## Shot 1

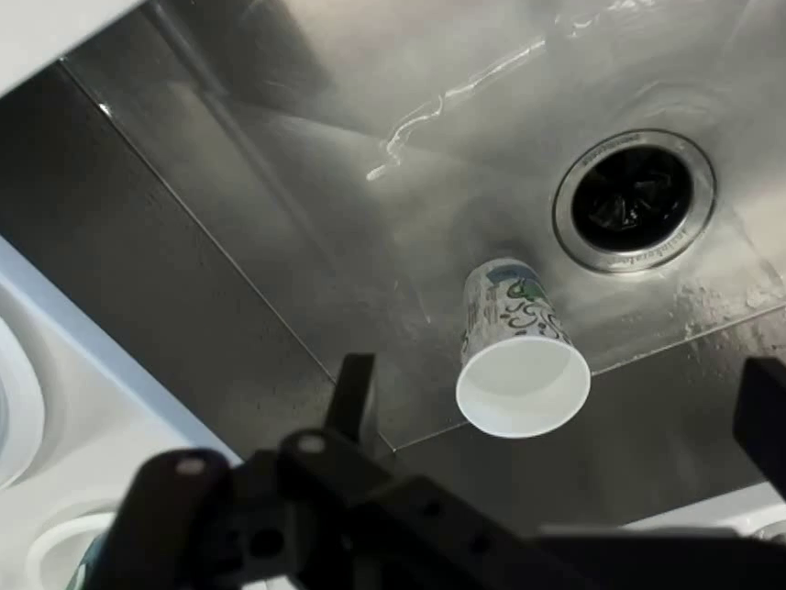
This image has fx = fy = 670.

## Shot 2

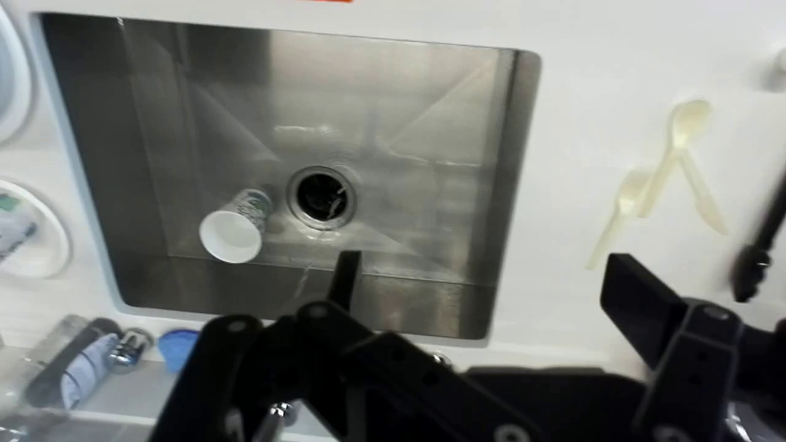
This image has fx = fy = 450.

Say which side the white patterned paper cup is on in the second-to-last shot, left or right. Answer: right
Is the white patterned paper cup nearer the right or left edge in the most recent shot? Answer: left
